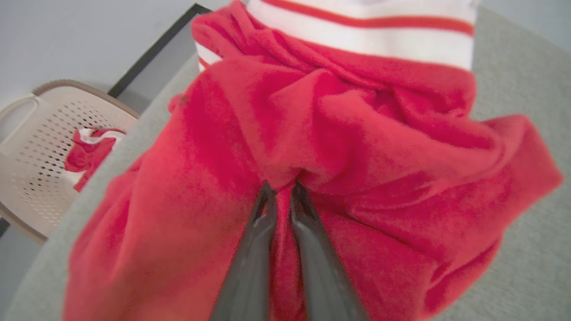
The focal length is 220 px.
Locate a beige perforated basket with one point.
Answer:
(40,134)

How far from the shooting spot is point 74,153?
440 millimetres

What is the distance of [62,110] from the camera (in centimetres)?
39.6

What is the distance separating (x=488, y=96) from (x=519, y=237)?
0.347 feet

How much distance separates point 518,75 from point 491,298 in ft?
0.595

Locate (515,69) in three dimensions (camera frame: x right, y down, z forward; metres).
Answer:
(0.201, -0.074, 0.177)

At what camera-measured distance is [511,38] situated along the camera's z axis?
0.192m

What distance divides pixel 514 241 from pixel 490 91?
114 mm

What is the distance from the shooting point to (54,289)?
0.114 meters

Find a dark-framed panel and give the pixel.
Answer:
(155, 44)

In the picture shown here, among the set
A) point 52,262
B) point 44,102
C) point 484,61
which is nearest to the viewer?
point 52,262

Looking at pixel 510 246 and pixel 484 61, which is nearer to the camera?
pixel 510 246

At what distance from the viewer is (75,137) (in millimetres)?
436

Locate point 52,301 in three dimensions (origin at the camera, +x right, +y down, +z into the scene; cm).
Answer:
(-13.1, 8.3, 11.2)

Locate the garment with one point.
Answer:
(357,134)

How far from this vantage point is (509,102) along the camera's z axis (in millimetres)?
164

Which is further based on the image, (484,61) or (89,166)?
(89,166)

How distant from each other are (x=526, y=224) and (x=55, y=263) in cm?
28.9

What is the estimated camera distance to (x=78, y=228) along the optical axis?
12.3 centimetres

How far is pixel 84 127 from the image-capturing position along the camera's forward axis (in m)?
0.445
